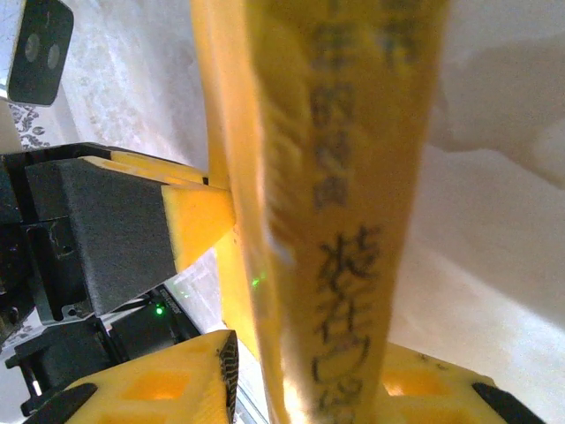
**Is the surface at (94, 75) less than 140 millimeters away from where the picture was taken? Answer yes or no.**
no

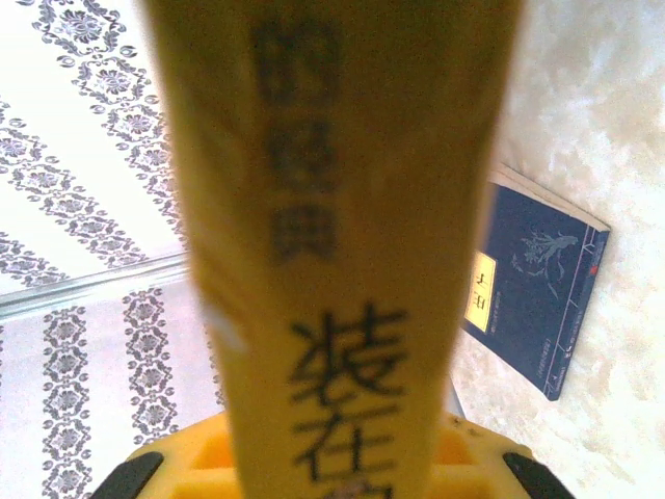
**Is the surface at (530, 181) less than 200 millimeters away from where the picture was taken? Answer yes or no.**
no

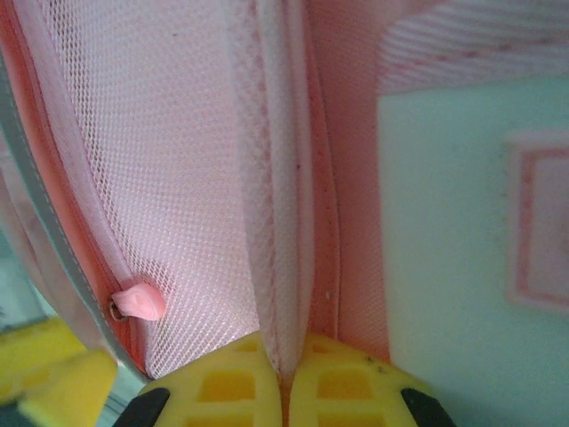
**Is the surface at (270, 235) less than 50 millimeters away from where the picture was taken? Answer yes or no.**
no

